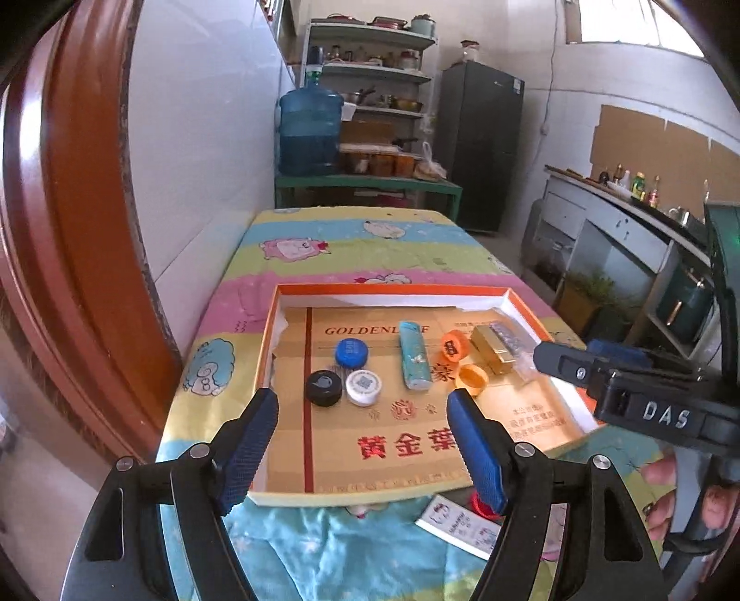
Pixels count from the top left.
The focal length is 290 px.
> whats closer to the camera point <479, 360> or point <251, 134>
point <479, 360>
> Tell which is farther away: point <371, 248> or point <266, 385>.
point <371, 248>
> Which one is farther, camera-wise: point <554, 169> or point <220, 281>?
point <554, 169>
> Camera distance of point <363, 210>?
approx. 69.5 cm
